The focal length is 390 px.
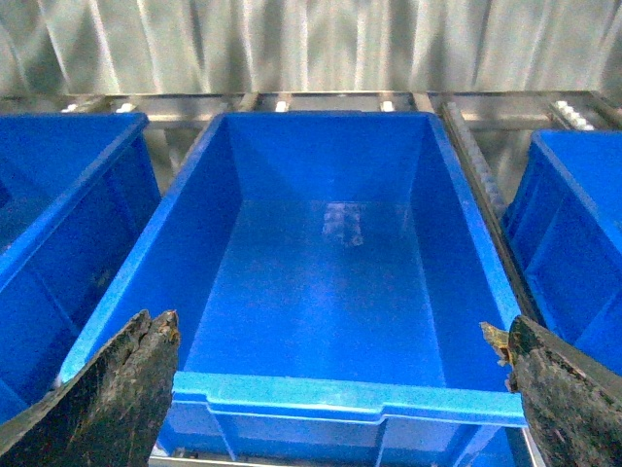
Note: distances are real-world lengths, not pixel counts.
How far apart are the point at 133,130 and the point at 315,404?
48.8cm

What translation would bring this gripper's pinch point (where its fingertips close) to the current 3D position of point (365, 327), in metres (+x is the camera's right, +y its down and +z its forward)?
(0.064, 0.095, 0.411)

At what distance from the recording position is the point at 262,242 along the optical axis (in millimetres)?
659

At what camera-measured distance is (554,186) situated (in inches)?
19.39

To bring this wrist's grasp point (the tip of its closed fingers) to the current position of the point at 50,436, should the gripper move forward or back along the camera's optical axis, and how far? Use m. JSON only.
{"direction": "back", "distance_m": 0.038}

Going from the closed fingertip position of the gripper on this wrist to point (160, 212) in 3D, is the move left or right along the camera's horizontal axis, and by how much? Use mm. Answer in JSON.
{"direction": "left", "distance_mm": 180}

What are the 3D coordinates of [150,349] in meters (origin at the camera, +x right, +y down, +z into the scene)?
(-0.036, 0.025, 0.086)

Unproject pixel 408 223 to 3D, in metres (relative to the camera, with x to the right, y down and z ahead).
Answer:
(0.172, -0.026, 0.684)

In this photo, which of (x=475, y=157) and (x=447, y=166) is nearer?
(x=447, y=166)

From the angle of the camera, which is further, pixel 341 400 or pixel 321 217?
pixel 321 217

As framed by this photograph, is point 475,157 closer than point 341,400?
No

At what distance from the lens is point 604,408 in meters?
0.069

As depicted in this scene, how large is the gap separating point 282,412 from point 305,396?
0.060 feet

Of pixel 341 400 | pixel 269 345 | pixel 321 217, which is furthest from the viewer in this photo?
pixel 321 217

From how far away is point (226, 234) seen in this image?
25.45 inches

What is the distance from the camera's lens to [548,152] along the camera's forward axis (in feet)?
1.675

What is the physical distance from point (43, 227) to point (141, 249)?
0.110m

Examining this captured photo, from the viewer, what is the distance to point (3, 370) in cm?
37.0

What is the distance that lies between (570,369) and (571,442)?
0.59 inches

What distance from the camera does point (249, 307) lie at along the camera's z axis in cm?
54.2

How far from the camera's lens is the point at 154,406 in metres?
0.087

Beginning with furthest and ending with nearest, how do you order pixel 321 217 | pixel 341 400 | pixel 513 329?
pixel 321 217 > pixel 341 400 > pixel 513 329

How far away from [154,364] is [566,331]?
49.1cm

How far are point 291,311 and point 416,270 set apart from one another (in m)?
0.202

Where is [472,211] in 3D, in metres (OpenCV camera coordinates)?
(0.184, -0.030, 0.439)

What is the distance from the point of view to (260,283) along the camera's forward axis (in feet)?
1.901

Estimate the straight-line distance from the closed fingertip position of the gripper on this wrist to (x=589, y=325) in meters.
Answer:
0.414
